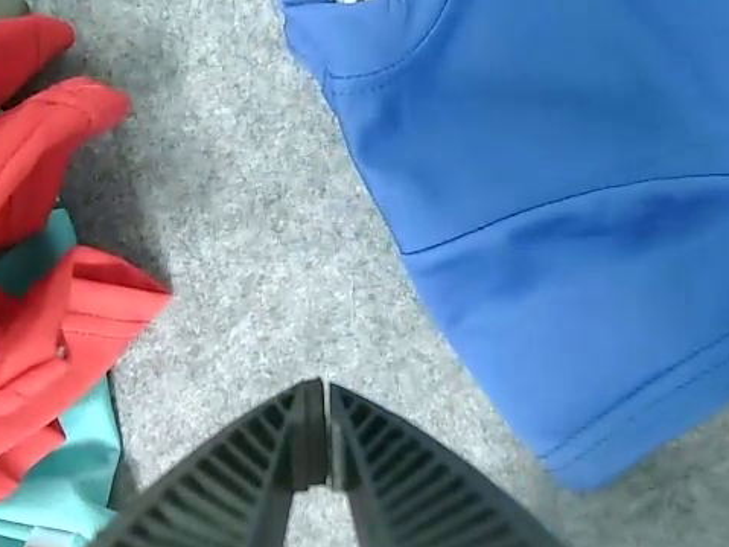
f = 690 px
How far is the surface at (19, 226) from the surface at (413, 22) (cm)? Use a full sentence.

The distance from the surface at (19, 226) to the surface at (413, 22) is 13.7 centimeters.

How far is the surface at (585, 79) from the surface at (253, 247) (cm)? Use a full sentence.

The distance from the surface at (585, 79) to the surface at (253, 247) is 12.1 centimeters.

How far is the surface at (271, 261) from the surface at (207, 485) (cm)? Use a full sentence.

The distance from the surface at (271, 261) to the surface at (207, 485) is 14.1 centimeters.

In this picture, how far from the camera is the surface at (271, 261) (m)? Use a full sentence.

The surface at (271, 261) is at a depth of 0.236 meters.

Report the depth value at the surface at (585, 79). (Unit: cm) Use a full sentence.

From where the picture was taken, the surface at (585, 79) is about 21.8 centimeters away.

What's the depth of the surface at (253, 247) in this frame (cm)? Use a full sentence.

The camera sees the surface at (253, 247) at a depth of 23.6 centimeters.

